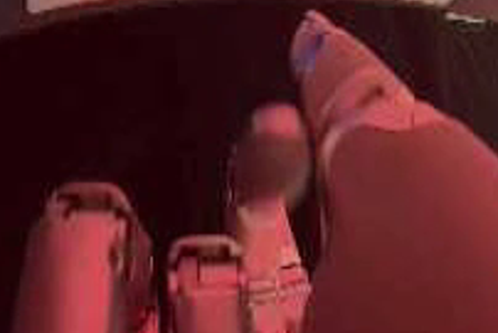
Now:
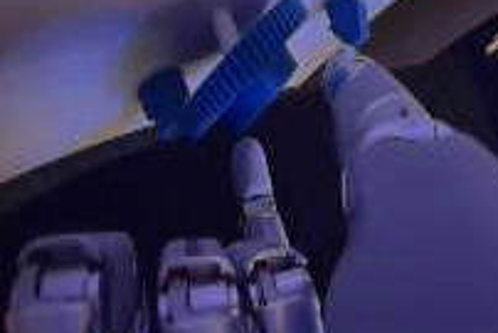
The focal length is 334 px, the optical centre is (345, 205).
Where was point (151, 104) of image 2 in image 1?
out of view
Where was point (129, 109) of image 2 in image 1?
out of view
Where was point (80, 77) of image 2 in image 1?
out of view
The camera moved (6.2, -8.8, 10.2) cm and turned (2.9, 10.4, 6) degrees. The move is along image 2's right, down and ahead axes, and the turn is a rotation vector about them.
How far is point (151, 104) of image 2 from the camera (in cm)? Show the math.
Match in image 1: out of view, so can't triangulate
Depth by eye: about 12.6 cm
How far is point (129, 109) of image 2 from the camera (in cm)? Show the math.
Match in image 1: out of view, so can't triangulate
Depth by eye: about 13.4 cm
